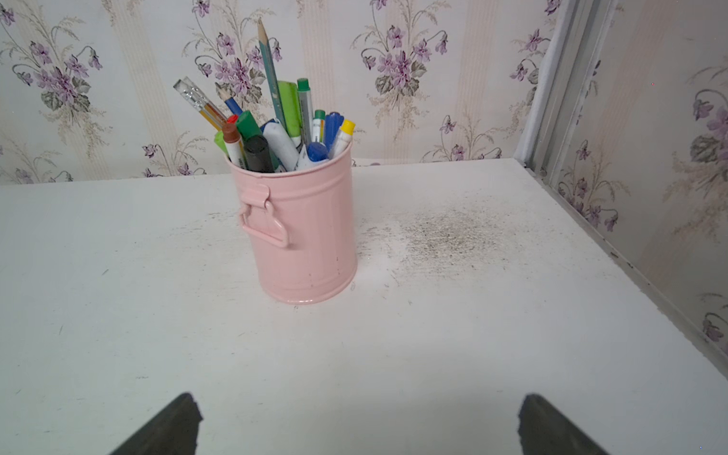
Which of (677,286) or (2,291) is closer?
(2,291)

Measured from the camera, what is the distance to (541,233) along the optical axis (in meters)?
0.35

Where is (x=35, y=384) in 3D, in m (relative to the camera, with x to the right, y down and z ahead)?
(-0.229, 0.102, 0.212)

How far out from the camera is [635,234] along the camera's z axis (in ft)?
1.20

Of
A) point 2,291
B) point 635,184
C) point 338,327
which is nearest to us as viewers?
point 338,327

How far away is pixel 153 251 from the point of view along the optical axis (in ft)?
1.06

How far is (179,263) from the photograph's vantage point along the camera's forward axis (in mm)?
310

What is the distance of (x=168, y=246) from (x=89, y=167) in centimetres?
26.9

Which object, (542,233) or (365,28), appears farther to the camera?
(365,28)

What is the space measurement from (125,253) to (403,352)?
0.960ft

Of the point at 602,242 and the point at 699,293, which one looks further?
the point at 602,242

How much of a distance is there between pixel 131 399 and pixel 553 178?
54.0cm

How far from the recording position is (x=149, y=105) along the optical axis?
431 mm

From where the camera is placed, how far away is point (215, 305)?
0.27m

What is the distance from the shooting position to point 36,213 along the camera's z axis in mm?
381

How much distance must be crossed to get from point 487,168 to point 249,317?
1.183ft

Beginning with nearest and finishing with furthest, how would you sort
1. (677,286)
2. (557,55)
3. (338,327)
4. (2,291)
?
(338,327)
(2,291)
(677,286)
(557,55)

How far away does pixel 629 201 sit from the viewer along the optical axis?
0.37m

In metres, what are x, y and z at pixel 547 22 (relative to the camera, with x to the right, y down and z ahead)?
(0.232, -0.242, 0.422)

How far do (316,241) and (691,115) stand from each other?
1.158 ft

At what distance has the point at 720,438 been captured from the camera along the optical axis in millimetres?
200

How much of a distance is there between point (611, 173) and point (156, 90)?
0.58m

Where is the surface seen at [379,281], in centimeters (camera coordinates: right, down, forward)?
(1.4, 4.6, 29.5)
